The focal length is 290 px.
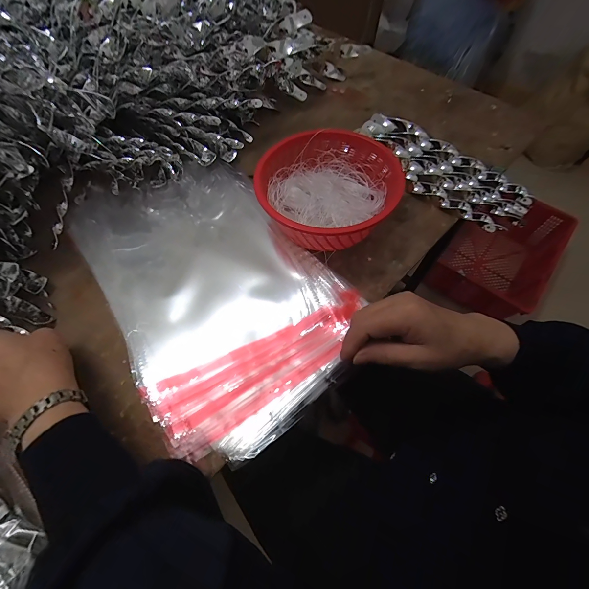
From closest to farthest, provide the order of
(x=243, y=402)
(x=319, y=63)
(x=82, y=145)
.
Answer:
(x=243, y=402) < (x=82, y=145) < (x=319, y=63)

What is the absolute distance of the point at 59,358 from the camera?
276 millimetres

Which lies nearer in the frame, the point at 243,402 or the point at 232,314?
the point at 243,402

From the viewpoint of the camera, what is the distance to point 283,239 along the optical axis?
0.400 meters

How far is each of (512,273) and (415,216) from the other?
1.124 metres

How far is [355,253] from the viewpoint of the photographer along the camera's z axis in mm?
404

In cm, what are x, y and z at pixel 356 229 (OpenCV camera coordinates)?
(7.0, -7.3, 32.7)

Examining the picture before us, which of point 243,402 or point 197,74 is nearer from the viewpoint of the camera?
point 243,402

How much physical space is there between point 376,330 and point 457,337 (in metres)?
0.069

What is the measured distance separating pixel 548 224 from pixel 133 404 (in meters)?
1.499

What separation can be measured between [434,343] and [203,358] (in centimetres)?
23.9

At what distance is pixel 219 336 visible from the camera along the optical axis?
1.138 ft

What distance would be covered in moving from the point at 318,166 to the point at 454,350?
0.322 m

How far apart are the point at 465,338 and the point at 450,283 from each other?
0.948 meters

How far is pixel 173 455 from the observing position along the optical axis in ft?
0.925

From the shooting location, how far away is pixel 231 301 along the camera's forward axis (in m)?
0.367

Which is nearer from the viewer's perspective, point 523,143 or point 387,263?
point 387,263

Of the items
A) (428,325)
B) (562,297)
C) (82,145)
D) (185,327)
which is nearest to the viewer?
(428,325)

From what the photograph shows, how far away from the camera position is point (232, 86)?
1.556 feet

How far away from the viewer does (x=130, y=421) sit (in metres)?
0.311

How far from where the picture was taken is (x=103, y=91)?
16.14 inches

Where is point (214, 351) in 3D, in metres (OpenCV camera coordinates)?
(-0.093, 0.066, 0.337)

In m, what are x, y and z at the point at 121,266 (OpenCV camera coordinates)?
(-0.230, -0.037, 0.387)
